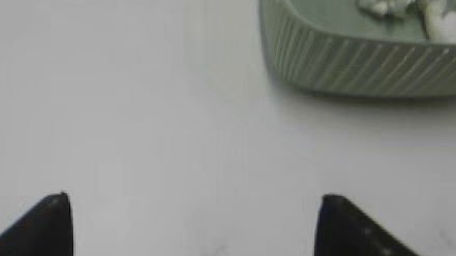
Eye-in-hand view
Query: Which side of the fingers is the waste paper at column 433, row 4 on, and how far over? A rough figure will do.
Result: right 0.21 m
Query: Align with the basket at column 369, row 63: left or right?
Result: right
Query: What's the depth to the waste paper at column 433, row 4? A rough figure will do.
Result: ~0.44 m
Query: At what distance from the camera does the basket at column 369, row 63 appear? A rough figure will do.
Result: ~0.34 m
